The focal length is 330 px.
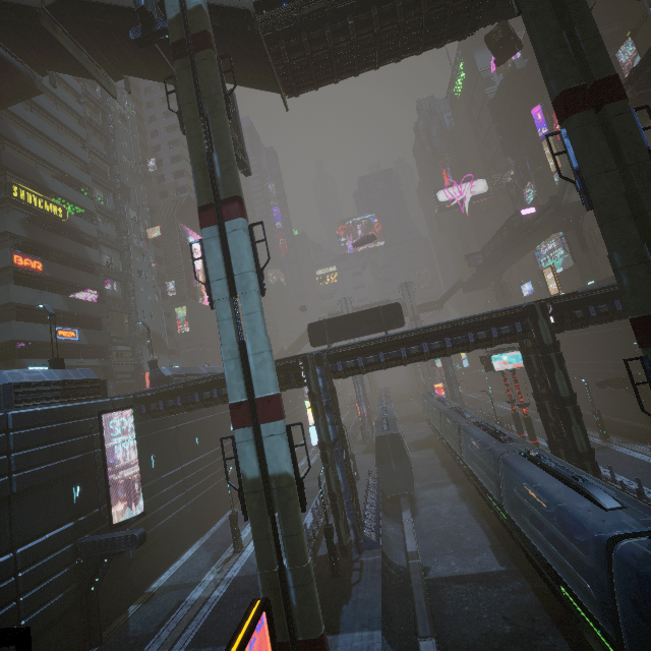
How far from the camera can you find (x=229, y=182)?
14.9m

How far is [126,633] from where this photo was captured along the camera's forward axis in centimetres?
1648

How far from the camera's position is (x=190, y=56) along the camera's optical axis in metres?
15.9

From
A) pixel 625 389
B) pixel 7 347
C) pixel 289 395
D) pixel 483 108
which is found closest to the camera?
pixel 7 347

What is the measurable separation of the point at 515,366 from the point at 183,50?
29.8 meters

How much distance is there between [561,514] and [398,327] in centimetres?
1559

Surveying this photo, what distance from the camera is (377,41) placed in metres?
18.1

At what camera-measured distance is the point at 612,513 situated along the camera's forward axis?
1101 centimetres

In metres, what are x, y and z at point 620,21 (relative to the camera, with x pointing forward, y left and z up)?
(38.78, -35.21, 36.18)

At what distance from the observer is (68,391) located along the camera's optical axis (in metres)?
18.5

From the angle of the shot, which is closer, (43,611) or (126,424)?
(43,611)

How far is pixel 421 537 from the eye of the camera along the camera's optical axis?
21422mm

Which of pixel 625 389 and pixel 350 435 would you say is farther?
pixel 350 435

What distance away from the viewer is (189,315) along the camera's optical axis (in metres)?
52.6

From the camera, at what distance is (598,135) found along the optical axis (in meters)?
12.1

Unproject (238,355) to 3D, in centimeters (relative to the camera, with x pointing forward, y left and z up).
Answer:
(1382, 369, -127)

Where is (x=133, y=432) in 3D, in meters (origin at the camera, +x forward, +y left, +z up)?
(21.36, 12.58, -7.04)

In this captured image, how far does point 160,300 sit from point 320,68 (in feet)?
131

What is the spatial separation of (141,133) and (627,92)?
6651cm

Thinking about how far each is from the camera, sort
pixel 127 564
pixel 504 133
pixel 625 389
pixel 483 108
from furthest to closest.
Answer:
1. pixel 483 108
2. pixel 504 133
3. pixel 625 389
4. pixel 127 564

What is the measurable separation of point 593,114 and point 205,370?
3378 cm

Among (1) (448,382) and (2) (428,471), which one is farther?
(1) (448,382)

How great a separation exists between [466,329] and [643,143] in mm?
10573
